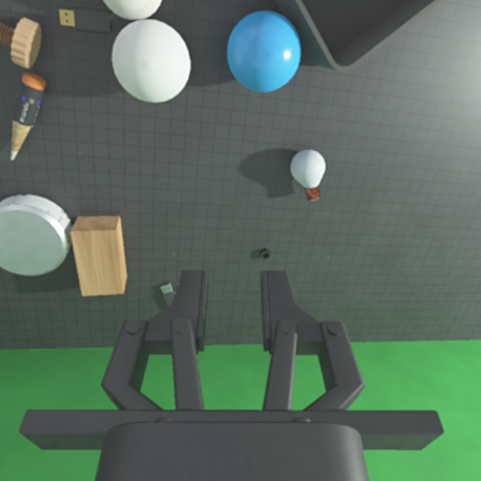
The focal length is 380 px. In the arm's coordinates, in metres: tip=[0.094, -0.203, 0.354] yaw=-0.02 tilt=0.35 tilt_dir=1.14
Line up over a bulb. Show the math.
Bulb: at (308, 172)
Spot straight below the gripper: (195, 120)
Gap right in the picture ~ 0.117 m
Gap up in the picture ~ -0.049 m
Picture right, in the arm's axes = (cos(yaw), sin(yaw)) = (cos(-0.02), sin(-0.02)) = (1.000, -0.020)
Picture up, in the arm's axes = (-sin(yaw), cos(yaw)) = (0.020, 1.000)
Move = gap right * picture right + gap up * picture up = 0.117 * (1.000, -0.020) + (-0.049) * (0.020, 1.000) = (0.116, -0.051) m
Target = tip + move = (0.094, -0.203) + (0.116, -0.051) = (0.210, -0.254) m
Length of the move = sqrt(0.116**2 + (-0.051)**2) = 0.127 m
Lined up before moving (within 0.02 m)? 0.127 >= 0.02, so no
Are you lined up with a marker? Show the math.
Marker: at (26, 109)
Spot straight below the gripper: (195, 120)
Gap right in the picture ~ -0.156 m
Gap up in the picture ~ 0.017 m
Picture right, in the arm's axes = (cos(yaw), sin(yaw)) = (cos(-0.02), sin(-0.02)) = (1.000, -0.020)
Picture up, in the arm's axes = (-sin(yaw), cos(yaw)) = (0.020, 1.000)
Move = gap right * picture right + gap up * picture up = -0.156 * (1.000, -0.020) + 0.017 * (0.020, 1.000) = (-0.156, 0.020) m
Target = tip + move = (0.094, -0.203) + (-0.156, 0.020) = (-0.062, -0.183) m
Length of the move = sqrt((-0.156)**2 + 0.020**2) = 0.157 m
Lined up (within 0.02 m)? 0.157 >= 0.02, so no
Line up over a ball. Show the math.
Ball: at (150, 60)
Spot straight below the gripper: (195, 120)
Gap right in the picture ~ -0.036 m
Gap up in the picture ~ 0.061 m
Picture right, in the arm's axes = (cos(yaw), sin(yaw)) = (cos(-0.02), sin(-0.02)) = (1.000, -0.020)
Picture up, in the arm's axes = (-sin(yaw), cos(yaw)) = (0.020, 1.000)
Move = gap right * picture right + gap up * picture up = -0.036 * (1.000, -0.020) + 0.061 * (0.020, 1.000) = (-0.035, 0.062) m
Target = tip + move = (0.094, -0.203) + (-0.035, 0.062) = (0.059, -0.141) m
Length of the move = sqrt((-0.035)**2 + 0.062**2) = 0.071 m
Lined up before moving (within 0.02 m)? 0.071 >= 0.02, so no
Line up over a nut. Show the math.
Nut: at (267, 256)
Spot straight below the gripper: (195, 120)
Gap right in the picture ~ 0.084 m
Gap up in the picture ~ -0.170 m
Picture right, in the arm's axes = (cos(yaw), sin(yaw)) = (cos(-0.02), sin(-0.02)) = (1.000, -0.020)
Picture up, in the arm's axes = (-sin(yaw), cos(yaw)) = (0.020, 1.000)
Move = gap right * picture right + gap up * picture up = 0.084 * (1.000, -0.020) + (-0.170) * (0.020, 1.000) = (0.081, -0.172) m
Target = tip + move = (0.094, -0.203) + (0.081, -0.172) = (0.175, -0.375) m
Length of the move = sqrt(0.081**2 + (-0.172)**2) = 0.190 m
Lined up before moving (within 0.02 m)? 0.190 >= 0.02, so no
